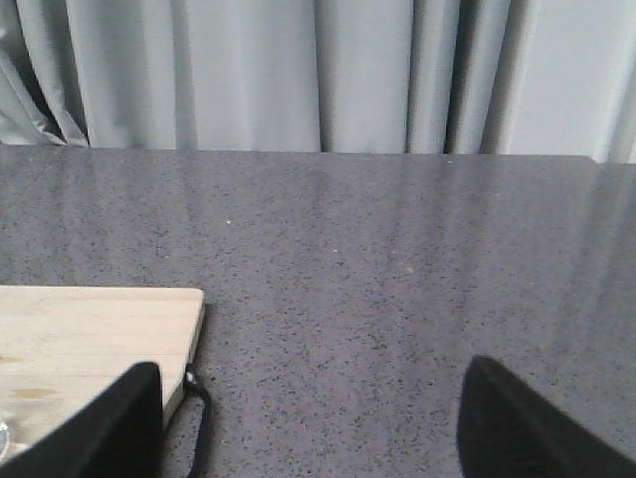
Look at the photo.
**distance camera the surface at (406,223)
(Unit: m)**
0.605 meters

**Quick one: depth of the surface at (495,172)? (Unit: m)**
0.722 meters

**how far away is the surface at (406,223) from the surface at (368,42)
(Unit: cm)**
23.5 centimeters

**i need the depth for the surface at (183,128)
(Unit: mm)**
772 millimeters

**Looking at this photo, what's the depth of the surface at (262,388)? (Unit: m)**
0.395 meters

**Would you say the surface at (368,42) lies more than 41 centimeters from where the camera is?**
Yes

